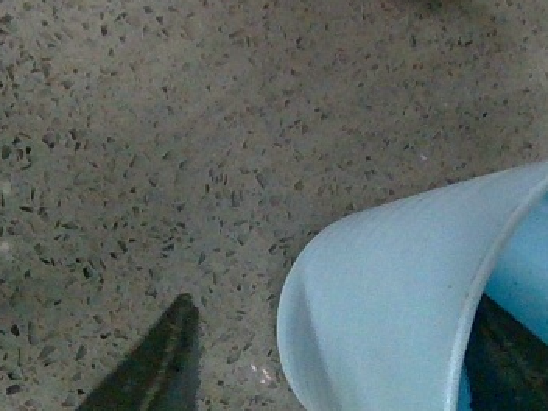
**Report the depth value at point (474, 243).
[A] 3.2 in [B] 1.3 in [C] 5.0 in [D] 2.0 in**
[A]

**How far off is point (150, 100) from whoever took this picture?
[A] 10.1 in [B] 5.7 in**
[B]

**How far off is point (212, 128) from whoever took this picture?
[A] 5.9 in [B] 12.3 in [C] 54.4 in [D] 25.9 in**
[A]

